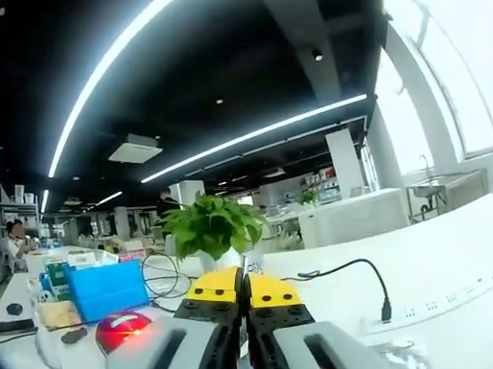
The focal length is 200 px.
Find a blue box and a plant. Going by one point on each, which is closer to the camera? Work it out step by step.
Blue box: at (105, 290), depth ~ 33.8 cm
Plant: at (214, 224), depth ~ 61.5 cm
Depths: 33.8 < 61.5
Closer to the camera: blue box
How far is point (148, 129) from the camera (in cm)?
317.8
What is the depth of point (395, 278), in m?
0.32
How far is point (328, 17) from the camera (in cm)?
170.8
